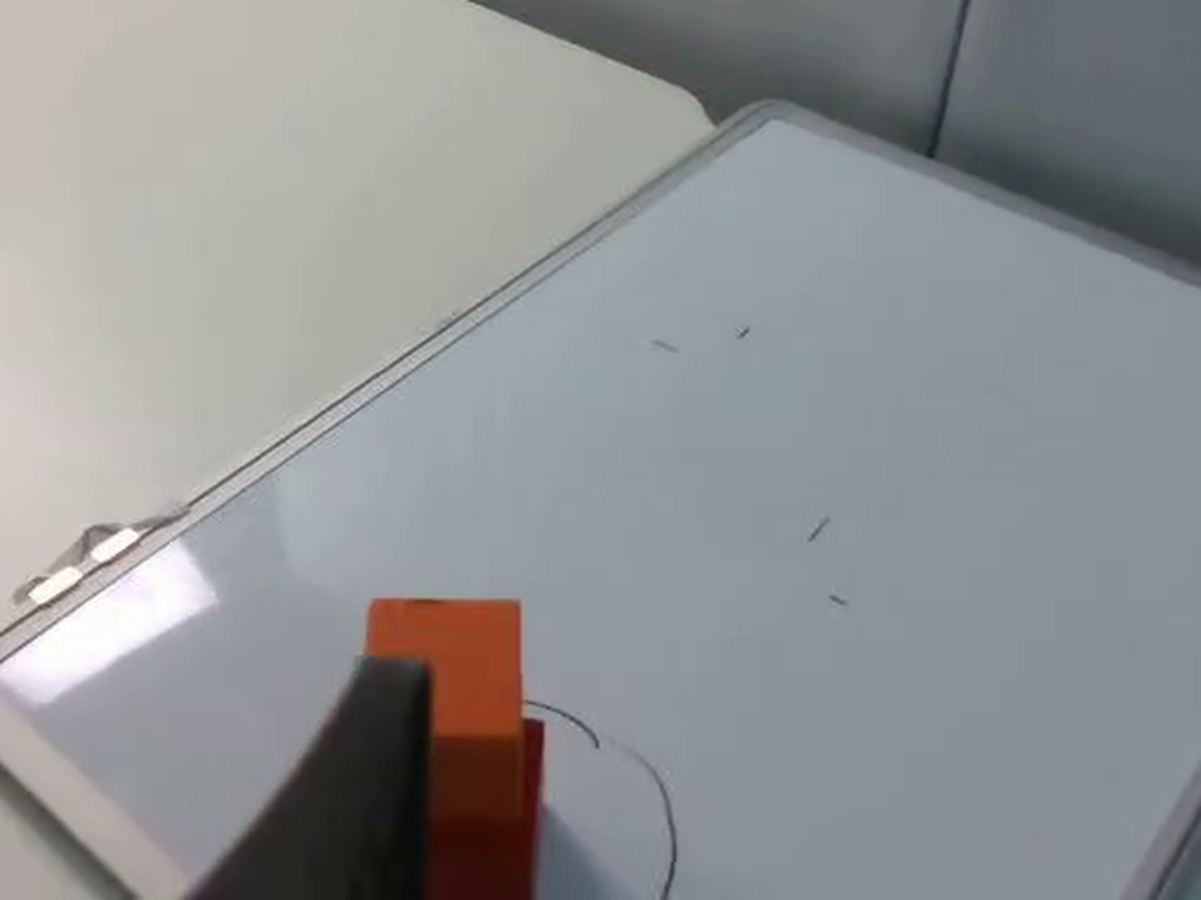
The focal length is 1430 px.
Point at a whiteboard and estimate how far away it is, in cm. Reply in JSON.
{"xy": [844, 465], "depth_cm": 64.9}
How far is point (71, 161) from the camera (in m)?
0.844
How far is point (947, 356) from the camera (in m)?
0.708
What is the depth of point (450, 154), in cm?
86.0
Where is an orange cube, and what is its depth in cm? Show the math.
Location: (467, 642)
Edges: (445, 601), (445, 818)
Span in pixels = 818 - 601 = 217 px
Physical span ≈ 6.5 cm
Depth = focal length × physical span / span in pixels = 1430 × 6.5 / 217 = 42.8 cm
